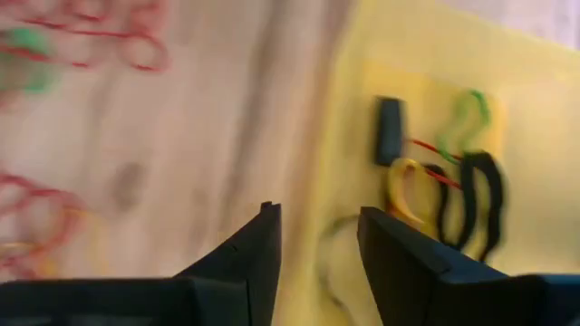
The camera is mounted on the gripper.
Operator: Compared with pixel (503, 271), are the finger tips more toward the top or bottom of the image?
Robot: The finger tips are nearer the top of the image than pixel (503, 271).
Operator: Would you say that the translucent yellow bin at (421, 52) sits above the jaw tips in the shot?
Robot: Yes.
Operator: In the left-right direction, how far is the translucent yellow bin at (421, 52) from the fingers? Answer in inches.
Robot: To line the gripper up with the translucent yellow bin at (421, 52), it needs to move 3.4 inches right.
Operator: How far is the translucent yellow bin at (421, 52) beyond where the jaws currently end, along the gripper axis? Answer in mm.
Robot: Depth-wise, along the approach, the translucent yellow bin at (421, 52) lies in front of the fingers by 147 millimetres.
